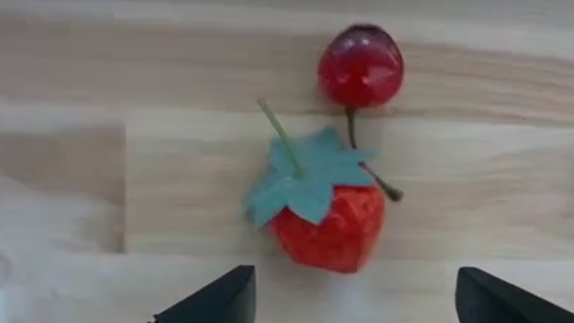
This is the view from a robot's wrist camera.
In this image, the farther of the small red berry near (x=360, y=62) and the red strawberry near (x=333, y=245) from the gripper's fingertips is the small red berry.
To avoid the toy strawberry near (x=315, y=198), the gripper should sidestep right.
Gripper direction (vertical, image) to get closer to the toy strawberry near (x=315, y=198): up.
